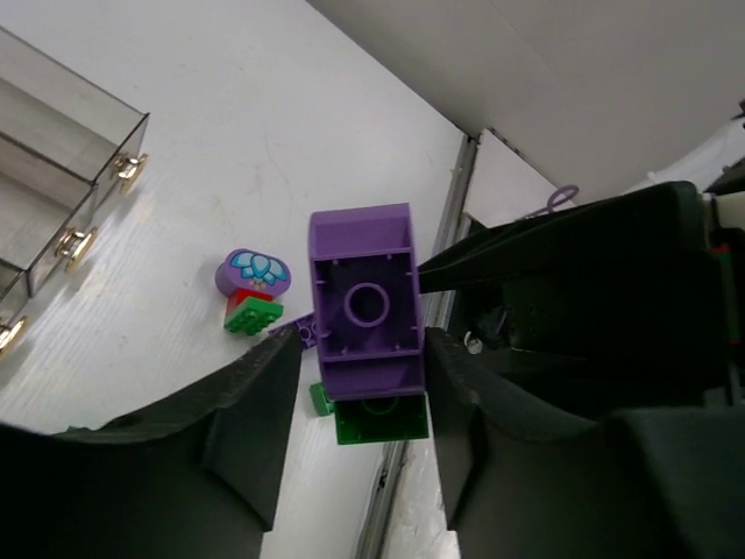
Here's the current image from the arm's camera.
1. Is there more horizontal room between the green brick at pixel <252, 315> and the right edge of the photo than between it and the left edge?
Yes.
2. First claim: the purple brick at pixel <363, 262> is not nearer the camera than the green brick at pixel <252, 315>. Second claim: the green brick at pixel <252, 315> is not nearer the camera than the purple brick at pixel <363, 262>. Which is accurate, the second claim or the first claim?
The second claim.
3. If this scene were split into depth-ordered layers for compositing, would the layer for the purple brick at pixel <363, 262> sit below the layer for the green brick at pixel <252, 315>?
No.
